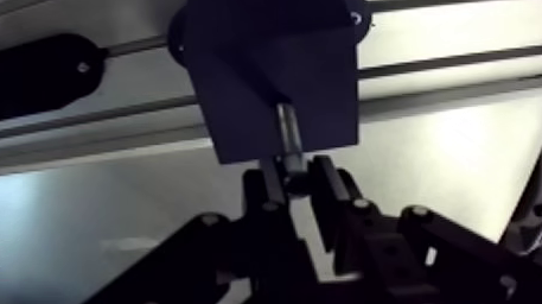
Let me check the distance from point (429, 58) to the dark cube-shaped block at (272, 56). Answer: approx. 14.9 cm
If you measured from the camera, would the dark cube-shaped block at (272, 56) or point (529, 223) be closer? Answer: the dark cube-shaped block at (272, 56)
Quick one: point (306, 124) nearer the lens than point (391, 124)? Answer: yes
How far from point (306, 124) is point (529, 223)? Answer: approx. 34.1 cm
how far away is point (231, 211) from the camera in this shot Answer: approx. 38.1 cm
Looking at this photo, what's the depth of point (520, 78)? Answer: approx. 30.2 cm
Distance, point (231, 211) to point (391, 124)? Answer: approx. 15.3 cm
